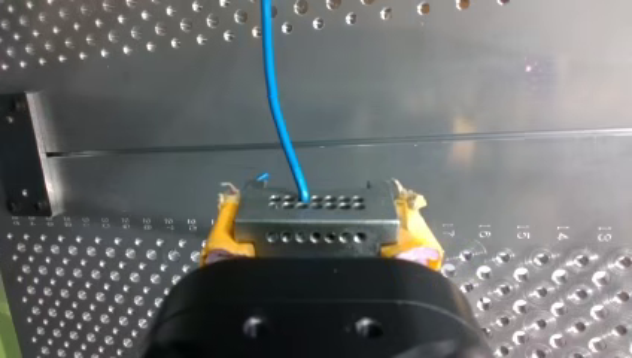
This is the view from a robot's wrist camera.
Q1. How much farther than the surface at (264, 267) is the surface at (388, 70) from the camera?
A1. 19.2 centimetres

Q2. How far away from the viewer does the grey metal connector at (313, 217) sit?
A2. 11.8 centimetres

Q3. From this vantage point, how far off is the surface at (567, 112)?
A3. 25.2 centimetres

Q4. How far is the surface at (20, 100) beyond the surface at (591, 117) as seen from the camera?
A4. 12.0 centimetres

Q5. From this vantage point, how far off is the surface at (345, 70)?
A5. 28.9 centimetres

